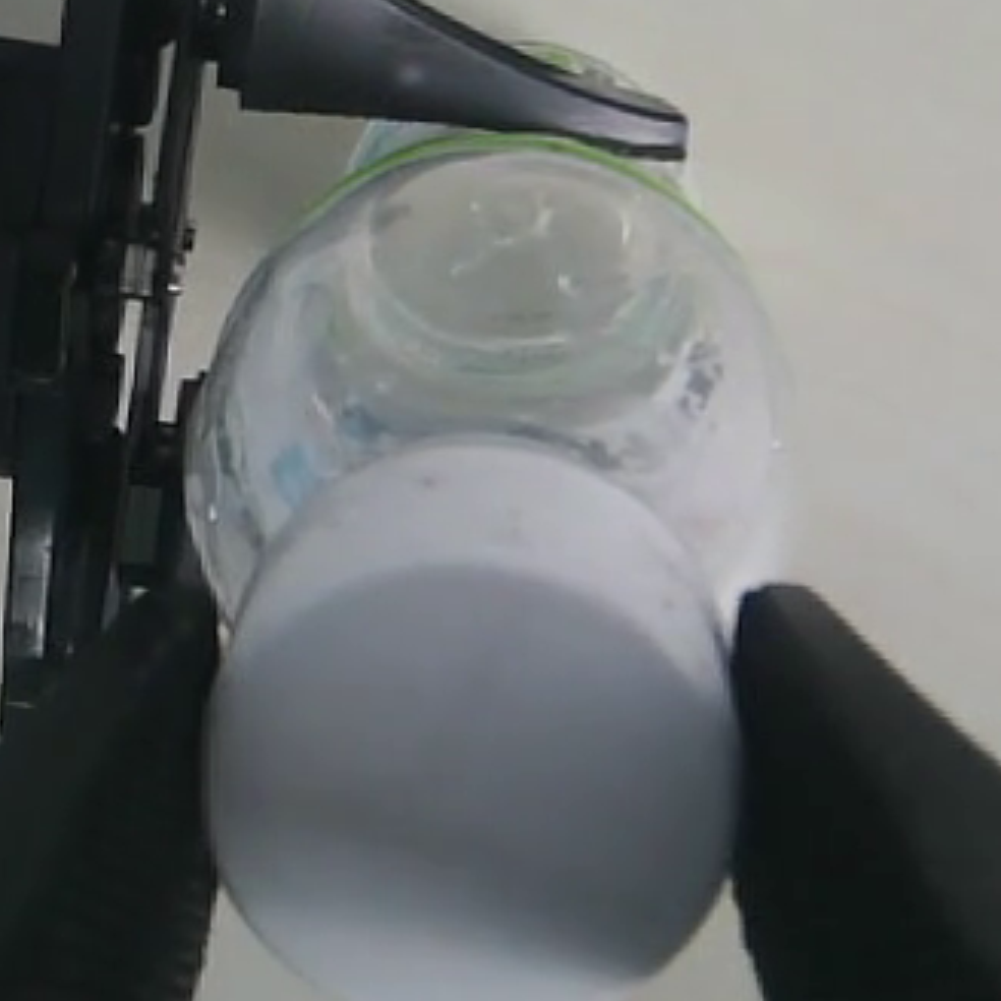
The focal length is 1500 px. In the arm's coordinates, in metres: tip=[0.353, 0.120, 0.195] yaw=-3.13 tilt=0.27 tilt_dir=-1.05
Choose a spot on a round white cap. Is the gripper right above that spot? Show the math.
Round white cap: at (477, 758)
Spot straight below the gripper: (482, 703)
Offset right in the image ~ 0.001 m
Offset up in the image ~ 0.003 m
Image right, in the arm's axes = (cos(yaw), sin(yaw)) = (cos(-3.13), sin(-3.13)) = (-1.000, -0.012)
Image up, in the arm's axes = (-sin(yaw), cos(yaw)) = (0.012, -1.000)
Move = offset right * image right + offset up * image up = 0.001 * (-1.000, -0.012) + 0.003 * (0.012, -1.000) = (-0.001, -0.003) m
Target = tip + move = (0.353, 0.120) + (-0.001, -0.003) = (0.352, 0.117) m
Distance to move = sqrt((-0.001)**2 + (-0.003)**2) = 0.003 m
Lined up (within 0.02 m)? 0.003 < 0.02, so yes
